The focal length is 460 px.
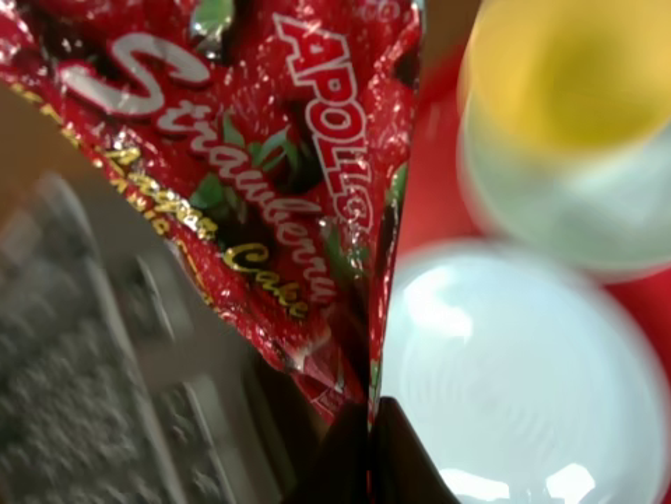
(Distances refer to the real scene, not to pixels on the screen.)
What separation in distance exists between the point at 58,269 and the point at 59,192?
5.7 cm

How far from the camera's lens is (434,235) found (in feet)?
0.92

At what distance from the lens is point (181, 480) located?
1.011ft

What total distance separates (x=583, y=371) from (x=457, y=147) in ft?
0.47

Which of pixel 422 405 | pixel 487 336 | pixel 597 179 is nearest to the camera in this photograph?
pixel 597 179

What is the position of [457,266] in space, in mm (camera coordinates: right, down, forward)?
(73, 9, 265)

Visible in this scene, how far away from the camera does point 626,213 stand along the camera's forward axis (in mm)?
203

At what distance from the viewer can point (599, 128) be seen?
196 mm

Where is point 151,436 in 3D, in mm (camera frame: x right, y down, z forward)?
(-121, 122, 310)

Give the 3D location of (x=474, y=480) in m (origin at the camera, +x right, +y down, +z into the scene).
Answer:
(0.086, 0.140, 0.272)

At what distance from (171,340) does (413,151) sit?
0.22 meters

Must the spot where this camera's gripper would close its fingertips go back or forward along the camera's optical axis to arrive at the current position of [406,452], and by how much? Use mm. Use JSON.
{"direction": "back", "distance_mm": 27}

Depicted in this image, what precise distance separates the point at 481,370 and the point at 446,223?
0.09 m

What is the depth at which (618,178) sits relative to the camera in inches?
7.97

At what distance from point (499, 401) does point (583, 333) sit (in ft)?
0.21

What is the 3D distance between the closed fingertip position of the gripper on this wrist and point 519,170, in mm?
172

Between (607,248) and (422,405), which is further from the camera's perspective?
(422,405)

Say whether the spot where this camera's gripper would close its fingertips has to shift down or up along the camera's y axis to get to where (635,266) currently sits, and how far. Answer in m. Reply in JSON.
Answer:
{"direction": "up", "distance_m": 0.028}

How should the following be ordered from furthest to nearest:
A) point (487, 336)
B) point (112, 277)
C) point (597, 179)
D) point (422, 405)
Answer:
1. point (112, 277)
2. point (422, 405)
3. point (487, 336)
4. point (597, 179)

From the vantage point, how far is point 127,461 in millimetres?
324

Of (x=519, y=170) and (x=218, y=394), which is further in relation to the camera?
(x=218, y=394)

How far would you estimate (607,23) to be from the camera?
18.6 centimetres

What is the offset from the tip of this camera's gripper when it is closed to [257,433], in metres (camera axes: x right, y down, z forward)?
(-0.065, 0.103, 0.255)

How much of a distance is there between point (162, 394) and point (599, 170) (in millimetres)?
303

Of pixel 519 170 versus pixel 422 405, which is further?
pixel 422 405

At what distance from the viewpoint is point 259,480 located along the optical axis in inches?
13.09

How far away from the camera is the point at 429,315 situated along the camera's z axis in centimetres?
27.6
